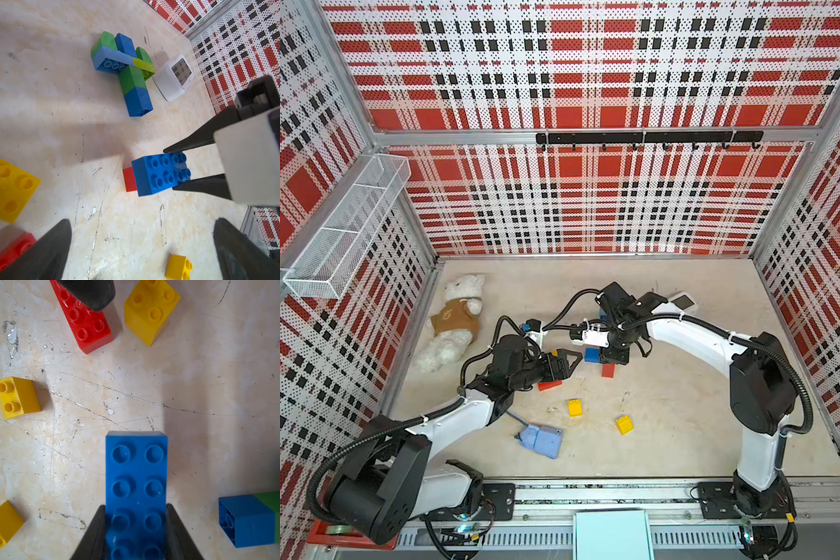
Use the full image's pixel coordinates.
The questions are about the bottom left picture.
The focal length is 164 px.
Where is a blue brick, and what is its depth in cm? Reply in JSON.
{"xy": [136, 472], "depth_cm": 8.2}
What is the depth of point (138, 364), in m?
0.167
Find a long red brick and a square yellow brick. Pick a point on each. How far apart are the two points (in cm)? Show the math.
Long red brick: at (87, 323), depth: about 14.4 cm
Square yellow brick: at (150, 310), depth: about 12.2 cm
Difference across the image: about 5.3 cm
Depth difference = 14.4 - 12.2 = 2.2 cm
Straight-line distance = sqrt(difference across the image^2 + depth difference^2) = sqrt(5.3^2 + 2.2^2) = 5.7 cm
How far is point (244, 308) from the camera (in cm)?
16.1
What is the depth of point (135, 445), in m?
0.082
